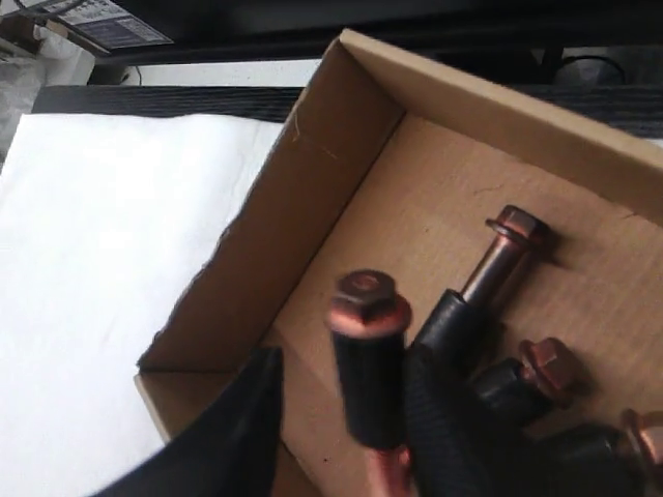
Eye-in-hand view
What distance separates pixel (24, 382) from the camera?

39.1 cm.

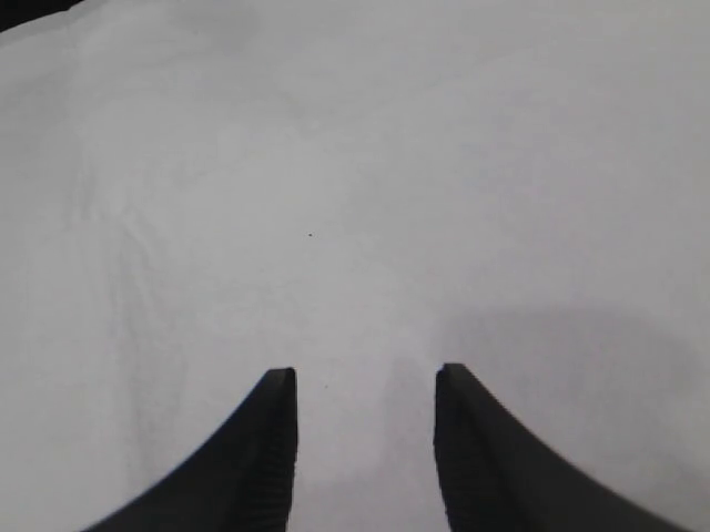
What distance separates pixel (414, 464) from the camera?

19.4 cm.

